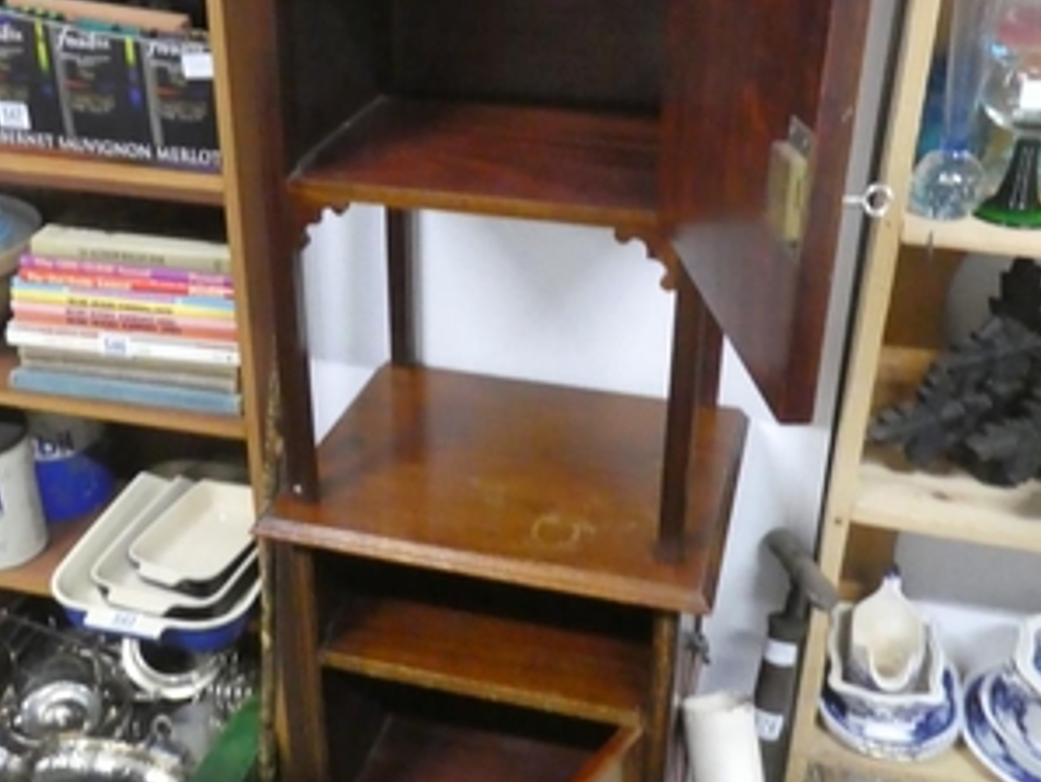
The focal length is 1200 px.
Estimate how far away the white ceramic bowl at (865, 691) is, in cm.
135.8
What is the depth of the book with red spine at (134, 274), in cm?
140.4
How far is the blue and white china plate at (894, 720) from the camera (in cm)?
134.7
